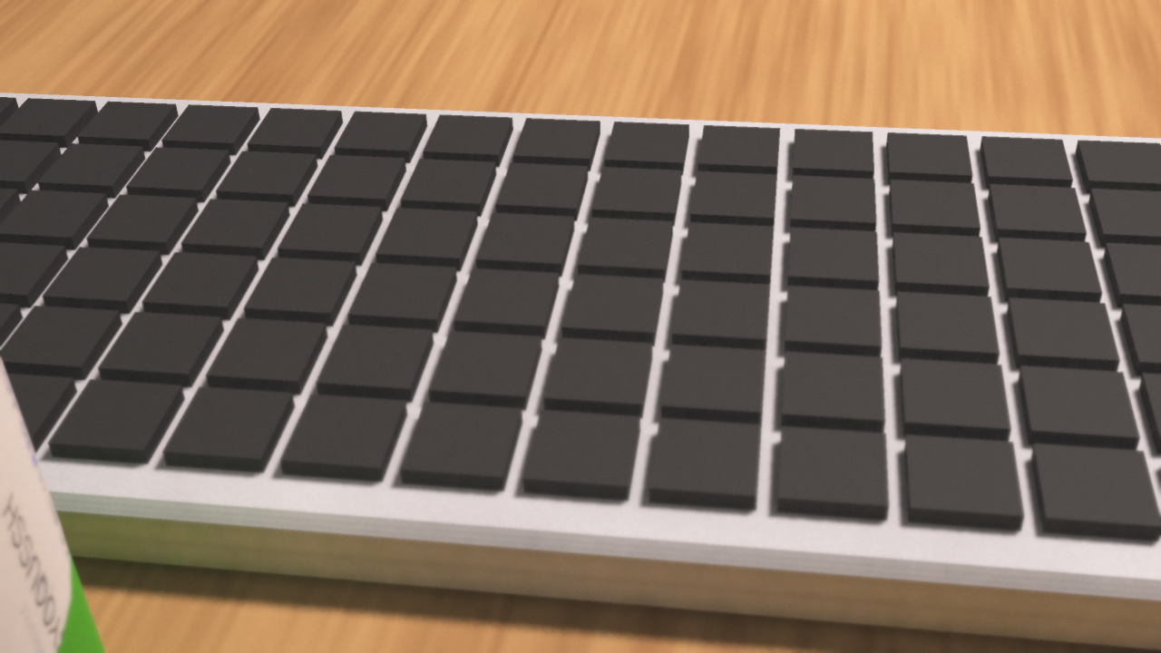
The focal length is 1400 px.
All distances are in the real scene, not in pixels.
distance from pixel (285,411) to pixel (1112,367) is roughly 0.13m
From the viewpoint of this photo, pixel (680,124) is 0.30m away.
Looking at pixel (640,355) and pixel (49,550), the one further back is pixel (640,355).
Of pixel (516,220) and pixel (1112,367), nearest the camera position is pixel (1112,367).
